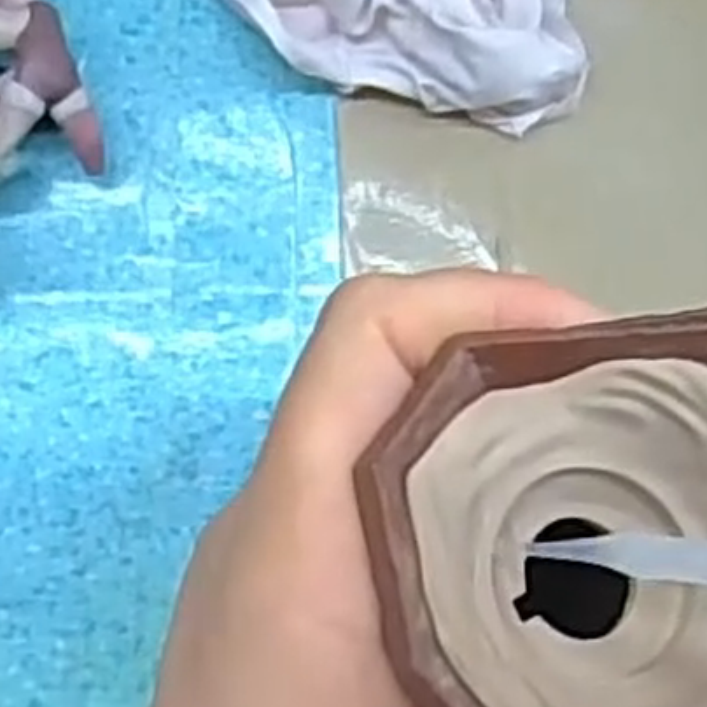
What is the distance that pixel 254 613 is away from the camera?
16.8cm

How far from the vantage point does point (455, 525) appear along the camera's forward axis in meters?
0.171

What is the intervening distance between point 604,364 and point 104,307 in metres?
0.148

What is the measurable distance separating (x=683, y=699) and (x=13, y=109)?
0.562 ft

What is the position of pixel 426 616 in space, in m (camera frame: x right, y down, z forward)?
(0.009, 0.032, 0.167)

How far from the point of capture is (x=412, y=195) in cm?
30.2

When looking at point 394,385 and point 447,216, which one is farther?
point 447,216

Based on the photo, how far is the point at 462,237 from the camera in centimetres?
30.1

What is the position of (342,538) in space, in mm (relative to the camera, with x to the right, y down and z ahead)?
(-2, 23, 170)

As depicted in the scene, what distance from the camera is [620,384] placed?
6.96 inches

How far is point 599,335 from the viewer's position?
0.583 feet

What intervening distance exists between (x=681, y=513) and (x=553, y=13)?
156 mm

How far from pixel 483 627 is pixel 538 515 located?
0.061ft

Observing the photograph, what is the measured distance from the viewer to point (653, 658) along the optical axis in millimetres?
176

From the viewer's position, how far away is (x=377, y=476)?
173 mm

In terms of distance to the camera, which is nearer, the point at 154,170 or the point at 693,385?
the point at 693,385

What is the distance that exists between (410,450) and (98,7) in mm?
168

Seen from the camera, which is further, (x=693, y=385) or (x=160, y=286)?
(x=160, y=286)

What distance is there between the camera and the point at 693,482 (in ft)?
0.587

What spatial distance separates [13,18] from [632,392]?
153mm

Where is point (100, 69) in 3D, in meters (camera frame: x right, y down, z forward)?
(-0.058, -0.065, 0.299)
